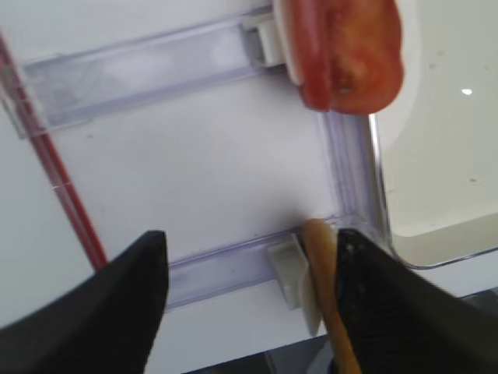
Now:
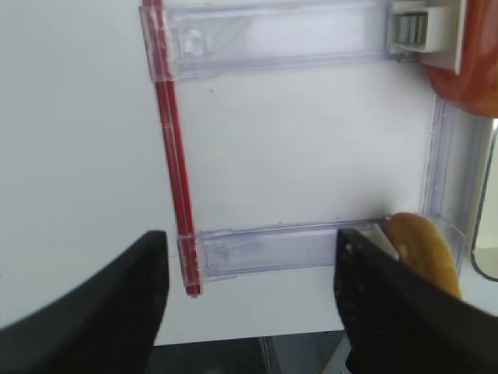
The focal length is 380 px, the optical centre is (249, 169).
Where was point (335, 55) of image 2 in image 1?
[205, 79]
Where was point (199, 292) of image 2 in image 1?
hidden
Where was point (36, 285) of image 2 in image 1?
out of view
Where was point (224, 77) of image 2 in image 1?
[98, 120]
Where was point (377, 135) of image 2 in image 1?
[271, 148]
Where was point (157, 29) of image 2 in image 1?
[15, 87]
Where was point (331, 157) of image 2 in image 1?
[230, 177]
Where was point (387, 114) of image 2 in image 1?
[274, 126]
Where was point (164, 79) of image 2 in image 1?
[36, 133]
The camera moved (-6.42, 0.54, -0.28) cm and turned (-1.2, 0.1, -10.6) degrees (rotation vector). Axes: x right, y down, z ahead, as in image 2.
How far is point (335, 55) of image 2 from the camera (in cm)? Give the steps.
Match in image 1: (205, 79)
Lens distortion: small
Corrected for the turn = (205, 79) rotated by (1.2, -0.1, 10.6) degrees = (222, 64)
Parallax in x = 222 − 335 = -113 px
Pixels from centre = 222 − 249 = -27 px
Depth = (focal length × move right − pixels from centre × move ahead) ÷ parallax = (380 × (-6.42) − (-27) × (-0.28)) ÷ (-113) = (-2439.6 − 7.56) ÷ (-113) = -2447.16 ÷ (-113) = 21.7 cm
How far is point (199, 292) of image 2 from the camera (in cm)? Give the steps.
Match in image 1: hidden, so can't triangulate
Estimated depth ≈ 27.8 cm
